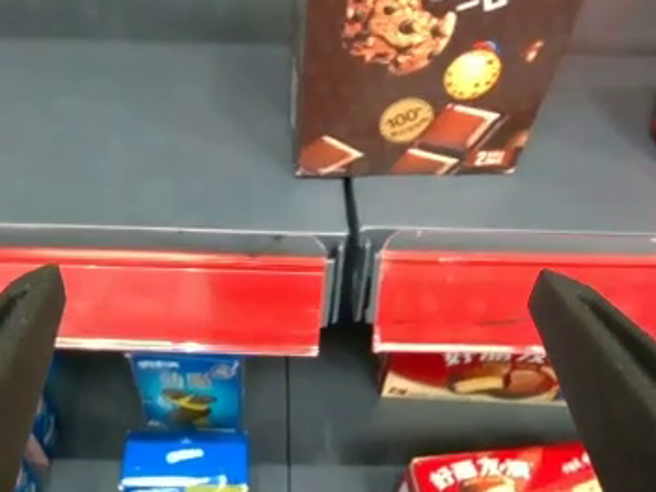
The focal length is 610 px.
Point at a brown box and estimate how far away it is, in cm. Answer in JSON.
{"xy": [433, 47], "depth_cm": 20.5}
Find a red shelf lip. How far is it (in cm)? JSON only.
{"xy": [189, 302], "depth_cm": 23.5}
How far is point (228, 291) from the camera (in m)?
0.232
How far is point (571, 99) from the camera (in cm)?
28.4
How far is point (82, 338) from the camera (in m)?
0.245
